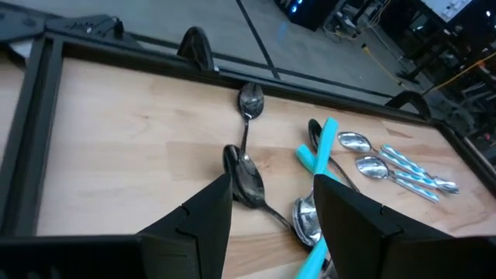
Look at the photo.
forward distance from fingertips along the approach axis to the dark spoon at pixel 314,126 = 0.239 m
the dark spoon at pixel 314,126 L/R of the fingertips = right
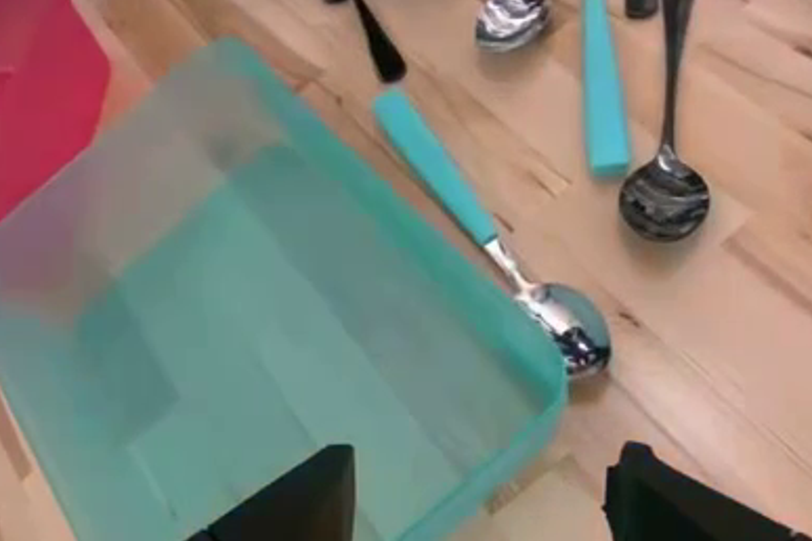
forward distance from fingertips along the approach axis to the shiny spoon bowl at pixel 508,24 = 0.292 m
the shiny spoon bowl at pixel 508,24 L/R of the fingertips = right
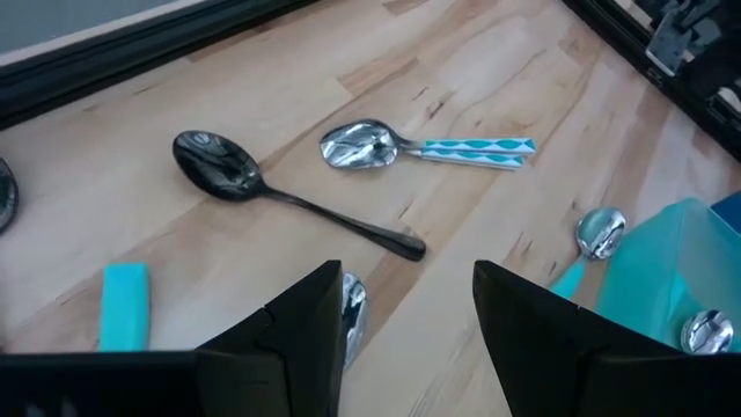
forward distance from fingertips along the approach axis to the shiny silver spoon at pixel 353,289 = 0.087 m
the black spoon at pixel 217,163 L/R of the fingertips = left
